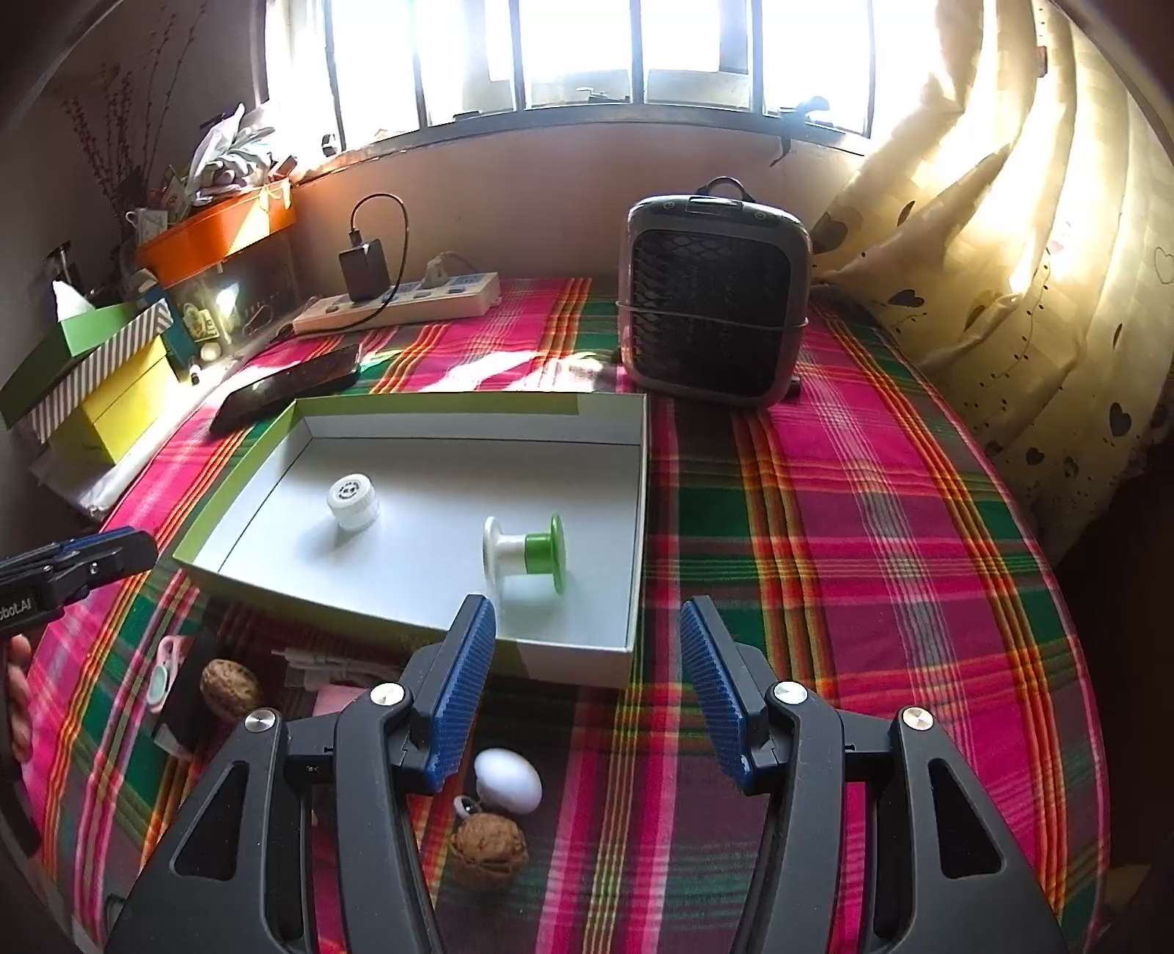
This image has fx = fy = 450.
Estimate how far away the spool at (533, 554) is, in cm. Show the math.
Physical size ≈ 3.3 cm
Opposite edges: (483, 554), (565, 554)
Size in the image = 565 - 483 = 82 px
Distance = focal length · physical size / size in the image = 450 · 3.3 / 82 = 18.1 cm
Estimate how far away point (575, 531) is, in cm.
21.8
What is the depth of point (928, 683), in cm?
14.4
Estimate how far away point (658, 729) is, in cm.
15.0
